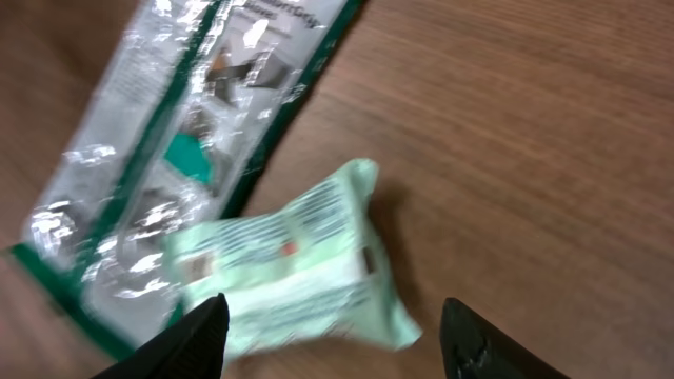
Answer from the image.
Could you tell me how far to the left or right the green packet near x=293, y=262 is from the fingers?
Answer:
1.7cm left
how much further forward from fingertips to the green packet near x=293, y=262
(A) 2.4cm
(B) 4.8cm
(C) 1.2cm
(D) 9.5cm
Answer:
(B)
